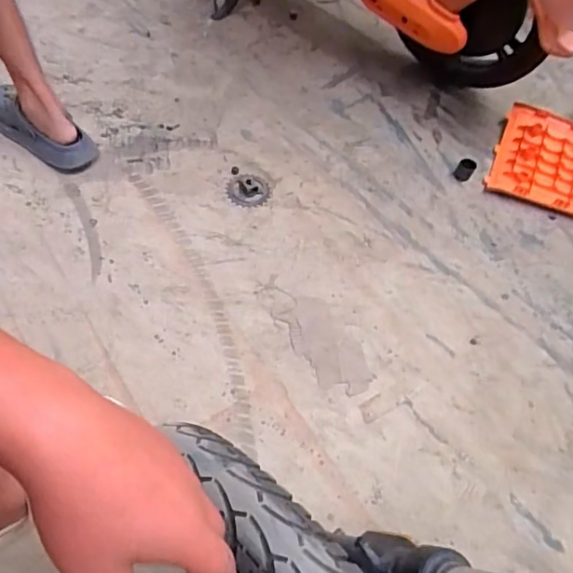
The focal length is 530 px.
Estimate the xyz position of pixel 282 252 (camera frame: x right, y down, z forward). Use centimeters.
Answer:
(-1.1, -6.0, 97.2)

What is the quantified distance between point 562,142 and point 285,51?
66.4 cm

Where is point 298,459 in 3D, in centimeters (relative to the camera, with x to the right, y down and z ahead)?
(1.5, 25.7, 76.7)

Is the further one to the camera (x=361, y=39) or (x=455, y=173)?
(x=361, y=39)

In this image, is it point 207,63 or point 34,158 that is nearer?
point 34,158

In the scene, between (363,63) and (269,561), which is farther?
(363,63)

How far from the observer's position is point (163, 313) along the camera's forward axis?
85.6 cm

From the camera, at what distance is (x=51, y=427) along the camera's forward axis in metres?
0.23

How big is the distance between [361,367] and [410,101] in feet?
2.31

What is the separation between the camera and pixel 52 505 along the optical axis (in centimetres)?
22.5

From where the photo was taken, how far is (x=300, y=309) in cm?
90.0

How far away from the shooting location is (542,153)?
46.53 inches

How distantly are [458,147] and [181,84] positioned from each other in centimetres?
62.5

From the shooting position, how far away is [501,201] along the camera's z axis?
1124mm

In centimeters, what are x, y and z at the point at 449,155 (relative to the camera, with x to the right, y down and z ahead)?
(33.9, -27.5, 117.3)

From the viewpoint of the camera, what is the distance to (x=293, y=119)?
1.17 m

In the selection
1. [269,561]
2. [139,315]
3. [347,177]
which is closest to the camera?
[269,561]

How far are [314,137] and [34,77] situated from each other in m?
0.56

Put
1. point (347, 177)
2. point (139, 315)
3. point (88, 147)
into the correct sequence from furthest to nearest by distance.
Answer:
point (347, 177) → point (88, 147) → point (139, 315)

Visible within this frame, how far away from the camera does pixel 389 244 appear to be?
3.329 feet

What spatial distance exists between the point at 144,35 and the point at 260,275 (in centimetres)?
70.9

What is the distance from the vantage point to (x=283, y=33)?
1.37 meters

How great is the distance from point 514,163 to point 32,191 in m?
0.97
